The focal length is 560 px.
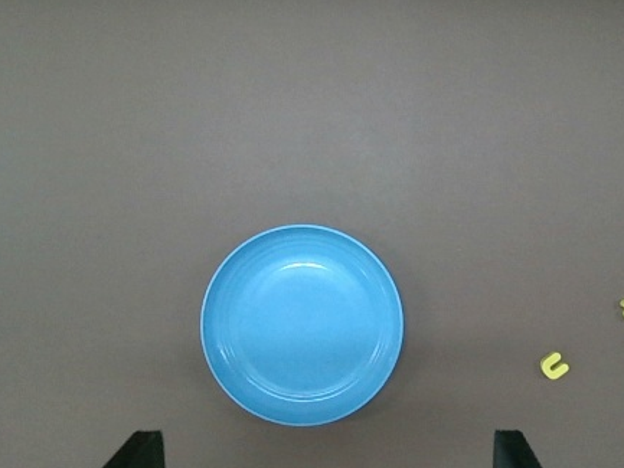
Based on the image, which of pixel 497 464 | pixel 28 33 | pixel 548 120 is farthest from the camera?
pixel 28 33

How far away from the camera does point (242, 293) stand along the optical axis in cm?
57.0

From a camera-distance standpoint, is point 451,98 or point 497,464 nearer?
point 497,464

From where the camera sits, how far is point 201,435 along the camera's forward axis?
1.905 ft

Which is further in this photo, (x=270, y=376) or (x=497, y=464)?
(x=270, y=376)

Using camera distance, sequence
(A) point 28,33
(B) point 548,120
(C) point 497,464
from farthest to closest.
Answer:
(A) point 28,33 → (B) point 548,120 → (C) point 497,464

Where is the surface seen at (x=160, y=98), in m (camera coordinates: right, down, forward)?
(-0.151, -0.137, 0.579)

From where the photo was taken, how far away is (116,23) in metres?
0.581

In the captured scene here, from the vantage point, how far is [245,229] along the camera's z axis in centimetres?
57.5

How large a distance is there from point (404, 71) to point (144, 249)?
12.57 inches

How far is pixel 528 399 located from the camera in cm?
55.7

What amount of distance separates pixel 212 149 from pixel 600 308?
0.430 meters

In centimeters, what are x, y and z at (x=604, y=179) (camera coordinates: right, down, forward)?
(30.2, -5.7, 54.9)

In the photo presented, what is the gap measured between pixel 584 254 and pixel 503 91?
0.187 meters

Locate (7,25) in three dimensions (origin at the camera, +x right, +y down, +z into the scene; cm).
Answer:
(-30.4, -21.0, 58.8)

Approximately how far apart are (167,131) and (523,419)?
468 millimetres

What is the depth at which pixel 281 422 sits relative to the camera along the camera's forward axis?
55.1 centimetres

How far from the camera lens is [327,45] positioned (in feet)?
1.859

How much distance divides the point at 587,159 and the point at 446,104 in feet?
0.515

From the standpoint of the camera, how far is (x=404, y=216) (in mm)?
564

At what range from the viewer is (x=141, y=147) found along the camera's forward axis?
581 mm

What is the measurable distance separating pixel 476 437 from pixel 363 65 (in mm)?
398
